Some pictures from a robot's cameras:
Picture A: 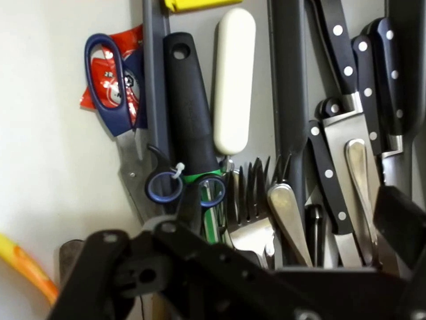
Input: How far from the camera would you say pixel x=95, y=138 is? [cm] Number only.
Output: 27.6
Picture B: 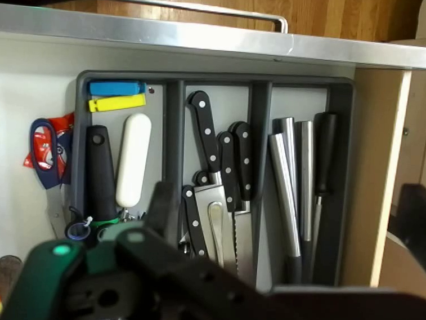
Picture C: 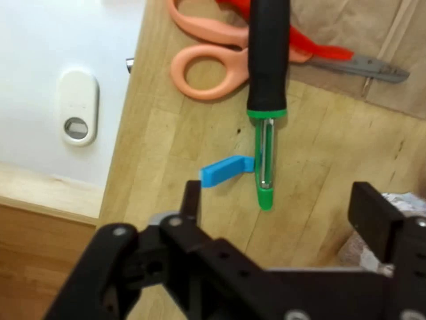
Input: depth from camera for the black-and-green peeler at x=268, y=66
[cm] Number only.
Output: 23.3
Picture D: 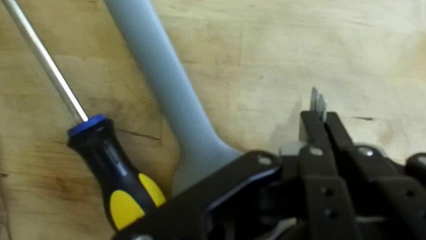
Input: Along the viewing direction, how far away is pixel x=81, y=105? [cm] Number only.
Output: 22.0
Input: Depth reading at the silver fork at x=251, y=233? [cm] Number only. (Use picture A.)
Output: 28.6
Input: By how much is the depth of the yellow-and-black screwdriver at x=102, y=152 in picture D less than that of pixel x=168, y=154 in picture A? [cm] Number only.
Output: 3.8
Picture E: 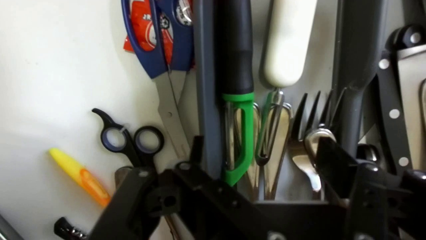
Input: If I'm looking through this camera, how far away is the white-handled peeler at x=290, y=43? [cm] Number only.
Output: 17.4
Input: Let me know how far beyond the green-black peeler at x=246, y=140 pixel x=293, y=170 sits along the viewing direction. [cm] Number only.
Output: 3.1
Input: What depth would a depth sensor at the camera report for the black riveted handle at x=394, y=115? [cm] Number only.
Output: 18.6
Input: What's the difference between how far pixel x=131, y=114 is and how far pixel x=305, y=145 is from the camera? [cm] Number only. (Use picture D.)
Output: 8.8
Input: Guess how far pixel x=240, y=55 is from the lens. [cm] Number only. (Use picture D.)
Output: 20.2
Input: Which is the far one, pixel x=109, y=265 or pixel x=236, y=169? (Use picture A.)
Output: pixel x=236, y=169
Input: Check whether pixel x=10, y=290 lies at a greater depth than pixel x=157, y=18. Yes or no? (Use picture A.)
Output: yes
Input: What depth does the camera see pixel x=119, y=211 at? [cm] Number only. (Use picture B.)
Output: 49.4
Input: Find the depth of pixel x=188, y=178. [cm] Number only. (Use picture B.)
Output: 52.0
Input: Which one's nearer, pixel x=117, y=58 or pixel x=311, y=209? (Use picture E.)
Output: pixel x=311, y=209
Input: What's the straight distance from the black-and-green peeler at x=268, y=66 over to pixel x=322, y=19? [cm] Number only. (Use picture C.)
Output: 6.2
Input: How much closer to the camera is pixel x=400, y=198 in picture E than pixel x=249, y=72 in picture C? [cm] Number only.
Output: 12.8
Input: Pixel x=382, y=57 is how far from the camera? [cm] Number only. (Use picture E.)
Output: 18.3
